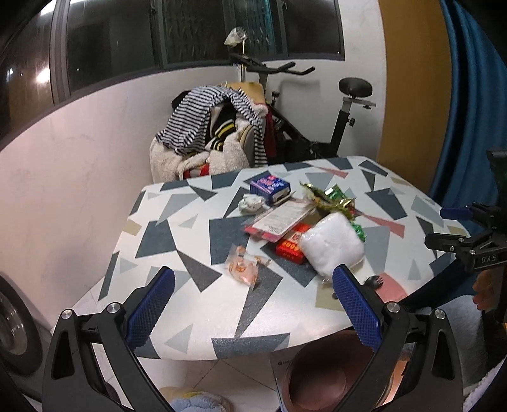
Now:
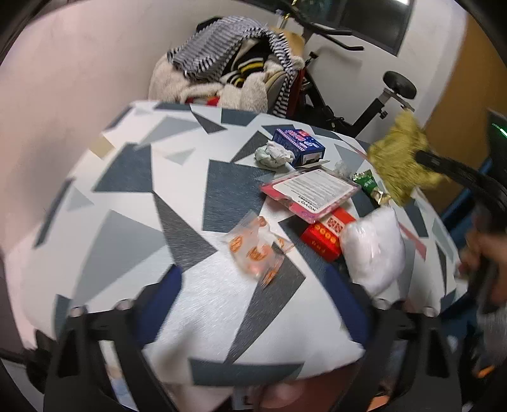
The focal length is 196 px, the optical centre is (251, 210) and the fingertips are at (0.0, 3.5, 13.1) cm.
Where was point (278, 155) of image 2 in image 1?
[252, 203]
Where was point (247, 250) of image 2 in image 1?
[235, 267]
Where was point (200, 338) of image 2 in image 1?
[216, 326]
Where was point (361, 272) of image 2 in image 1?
[318, 263]
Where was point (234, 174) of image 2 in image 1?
[227, 225]
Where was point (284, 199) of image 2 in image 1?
[258, 232]
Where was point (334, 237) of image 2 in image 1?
[297, 246]
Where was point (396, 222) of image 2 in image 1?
[343, 218]
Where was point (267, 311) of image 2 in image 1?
[258, 303]
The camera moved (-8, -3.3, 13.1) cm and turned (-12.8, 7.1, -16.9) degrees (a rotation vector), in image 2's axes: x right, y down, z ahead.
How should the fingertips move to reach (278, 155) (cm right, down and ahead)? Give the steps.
In image 1: (252, 203)
Lens distortion: small
Without the rotation = (252, 203) rotated by (12.8, -7.1, 16.9) degrees = (236, 155)
Parallax in x = 236 − 278 = -42 px
Pixels from centre = 236 − 251 = -15 px
Depth = (focal length × move right − pixels from centre × move ahead) ÷ parallax = (196 × (-8) − (-15) × 13.1) ÷ (-42) = (-1568 − (-196.5)) ÷ (-42) = -1371.5 ÷ (-42) = 32.7 cm
Right of the camera ≈ 4.6 cm
Down from the camera ≈ -9.4 cm
From the fingertips = (right, down, depth) − fingertips = (4.6, -9.4, 32.7) − (0.0, 3.5, 13.1) = (4.6, -12.9, 19.6) cm
Is that point where the fingertips would close? no
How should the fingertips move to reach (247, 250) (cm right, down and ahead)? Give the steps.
In image 1: (235, 267)
Lens distortion: small
Without the rotation = (235, 267) rotated by (12.8, -7.1, 16.9) degrees = (202, 213)
Parallax in x = 202 − 247 = -45 px
Pixels from centre = 202 − 251 = -49 px
Depth = (focal length × move right − pixels from centre × move ahead) ÷ parallax = (196 × (-8) − (-49) × 13.1) ÷ (-45) = (-1568 − (-641.9)) ÷ (-45) = -926.1 ÷ (-45) = 20.6 cm
Right of the camera = (x − centre x) × depth ÷ focal length = (247 − 251) × 20.6 ÷ 196 = -0.4 cm
Down from the camera = (y − centre y) × depth ÷ focal length = (250 − 210) × 20.6 ÷ 196 = 4.2 cm
From the fingertips = (right, down, depth) − fingertips = (-0.4, 4.2, 20.6) − (0.0, 3.5, 13.1) = (-0.4, 0.7, 7.5) cm
Is that point where the fingertips would close? no
